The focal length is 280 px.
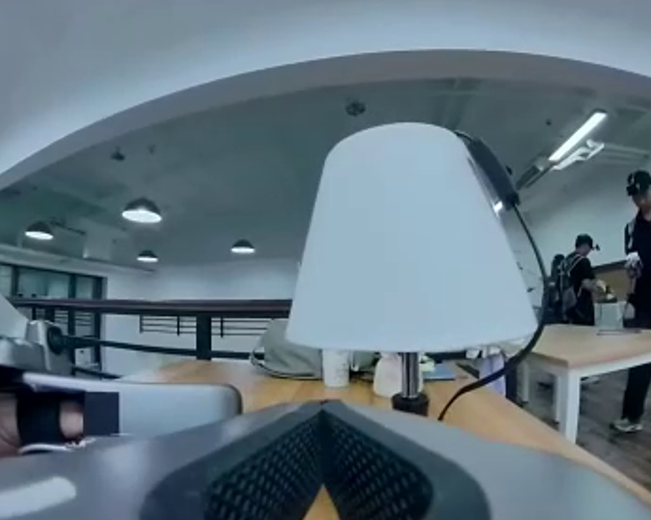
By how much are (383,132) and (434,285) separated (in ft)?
0.391

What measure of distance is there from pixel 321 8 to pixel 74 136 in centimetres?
178.3

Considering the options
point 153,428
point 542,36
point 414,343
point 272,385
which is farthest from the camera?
point 542,36

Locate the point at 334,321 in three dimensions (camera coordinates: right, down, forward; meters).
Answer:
(0.006, 0.038, 0.173)

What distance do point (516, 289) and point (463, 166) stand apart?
0.315ft

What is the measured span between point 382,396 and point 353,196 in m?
0.556

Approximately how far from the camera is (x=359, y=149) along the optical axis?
0.205 m

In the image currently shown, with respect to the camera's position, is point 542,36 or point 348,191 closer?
point 348,191

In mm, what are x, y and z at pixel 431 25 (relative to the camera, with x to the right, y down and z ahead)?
(532, -1188, 1152)

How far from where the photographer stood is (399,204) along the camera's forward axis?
0.179 meters

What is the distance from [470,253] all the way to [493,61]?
1536 millimetres

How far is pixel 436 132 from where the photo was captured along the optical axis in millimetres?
199

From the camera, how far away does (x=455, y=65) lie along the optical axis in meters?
1.163

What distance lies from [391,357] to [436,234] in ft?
1.563

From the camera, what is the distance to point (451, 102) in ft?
9.411

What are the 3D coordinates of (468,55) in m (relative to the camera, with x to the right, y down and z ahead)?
(0.680, -0.974, 1.101)

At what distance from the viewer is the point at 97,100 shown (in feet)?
4.758

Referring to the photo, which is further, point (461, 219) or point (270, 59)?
point (270, 59)

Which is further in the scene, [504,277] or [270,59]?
[270,59]

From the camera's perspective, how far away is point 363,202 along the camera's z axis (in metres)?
0.189

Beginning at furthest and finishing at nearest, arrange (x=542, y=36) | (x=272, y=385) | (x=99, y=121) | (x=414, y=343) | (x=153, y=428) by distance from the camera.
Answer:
(x=99, y=121), (x=542, y=36), (x=272, y=385), (x=414, y=343), (x=153, y=428)

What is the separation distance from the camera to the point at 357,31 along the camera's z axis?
3.991 ft

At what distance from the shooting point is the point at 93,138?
1520mm
